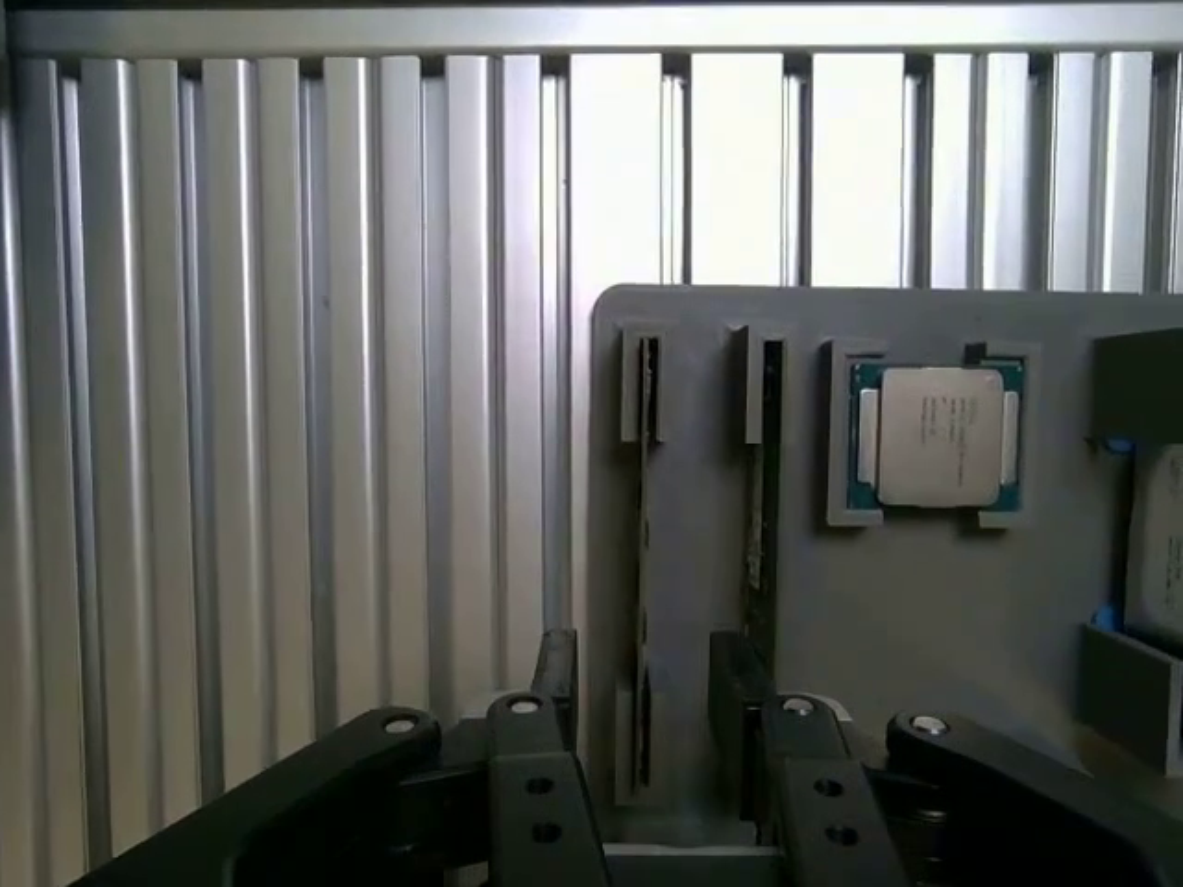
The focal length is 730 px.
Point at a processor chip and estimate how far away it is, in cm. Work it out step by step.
Location: (938, 411)
Endpoints: (939, 368), (939, 507)
Apparent size = 507 - 368 = 139 px
Real size ≈ 4.3 cm
Distance from the camera = focal length × real size / apparent size = 730 × 4.3 / 139 = 22.6 cm
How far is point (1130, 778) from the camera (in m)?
0.241
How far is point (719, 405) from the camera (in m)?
0.236
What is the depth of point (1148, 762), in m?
0.207
